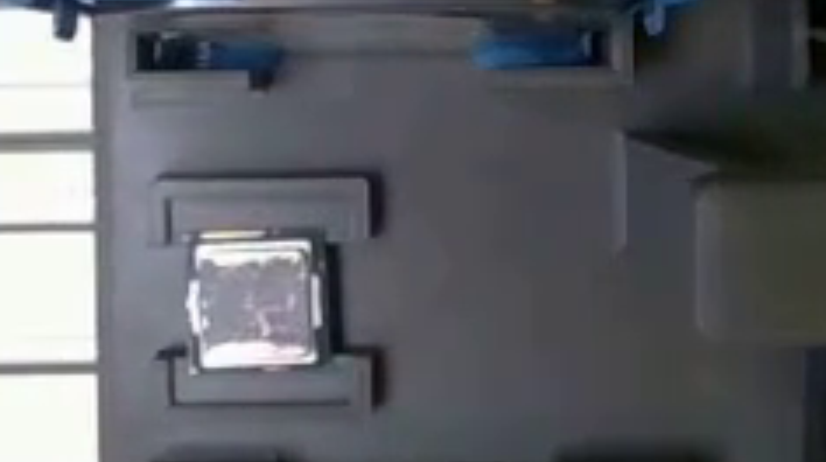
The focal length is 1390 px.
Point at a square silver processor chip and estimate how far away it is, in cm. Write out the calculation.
Position in the image: (257, 281)
Opposite edges: (187, 302), (323, 302)
Apparent size = 323 - 187 = 136 px
Actual size ~ 3.6 cm
Distance = focal length * actual size / apparent size = 1390 * 3.6 / 136 = 36.8 cm
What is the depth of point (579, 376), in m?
0.373
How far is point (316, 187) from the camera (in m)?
0.362
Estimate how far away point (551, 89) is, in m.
0.371
